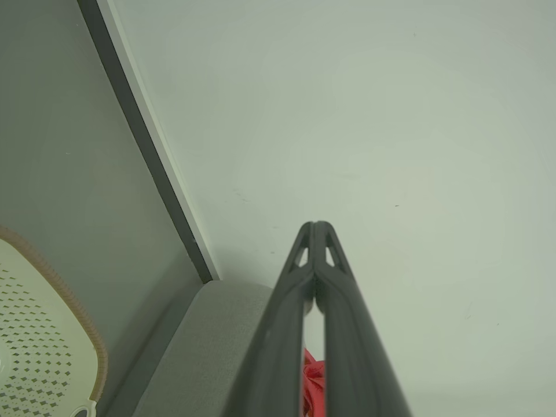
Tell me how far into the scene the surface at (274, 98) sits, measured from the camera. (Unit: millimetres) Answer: 568
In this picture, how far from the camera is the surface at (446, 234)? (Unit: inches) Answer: 21.9
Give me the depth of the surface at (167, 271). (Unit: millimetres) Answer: 784
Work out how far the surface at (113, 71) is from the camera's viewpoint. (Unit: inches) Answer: 23.1
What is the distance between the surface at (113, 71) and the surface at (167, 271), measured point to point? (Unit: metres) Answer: 0.482
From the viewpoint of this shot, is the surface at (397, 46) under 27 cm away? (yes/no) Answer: no
